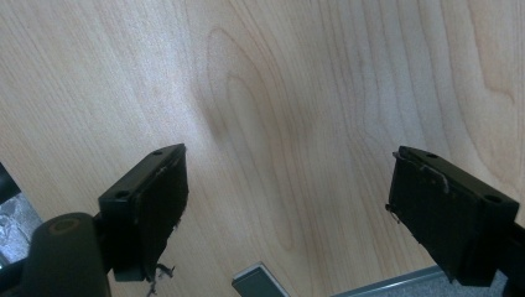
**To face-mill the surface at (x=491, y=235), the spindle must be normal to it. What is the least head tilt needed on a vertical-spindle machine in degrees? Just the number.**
5

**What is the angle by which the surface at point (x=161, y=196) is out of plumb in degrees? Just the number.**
5

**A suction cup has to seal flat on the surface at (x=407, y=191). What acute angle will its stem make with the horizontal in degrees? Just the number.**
4

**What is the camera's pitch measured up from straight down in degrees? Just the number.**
18

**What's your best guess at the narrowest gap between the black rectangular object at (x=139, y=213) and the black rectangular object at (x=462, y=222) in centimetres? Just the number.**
8.5

